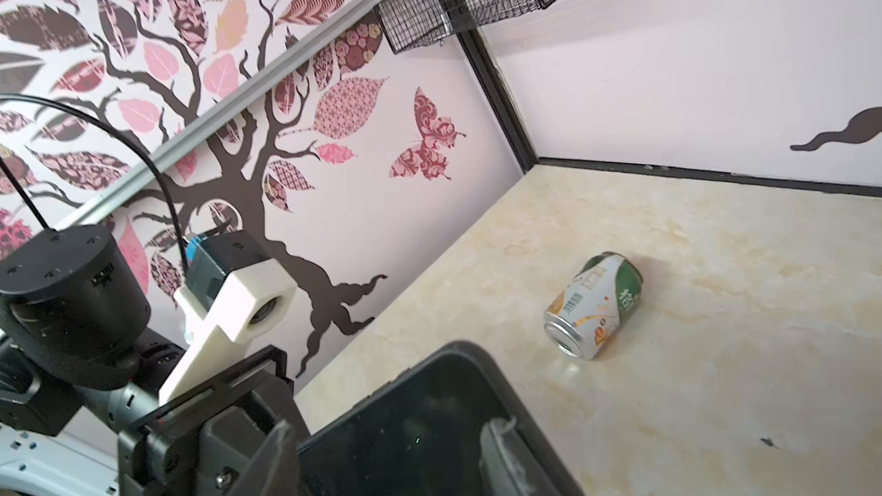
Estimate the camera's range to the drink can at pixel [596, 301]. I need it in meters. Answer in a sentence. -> The drink can at pixel [596, 301] appears at a camera distance of 0.459 m.
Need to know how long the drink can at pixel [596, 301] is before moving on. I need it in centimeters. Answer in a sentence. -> The longest visible dimension of the drink can at pixel [596, 301] is 12.0 cm.
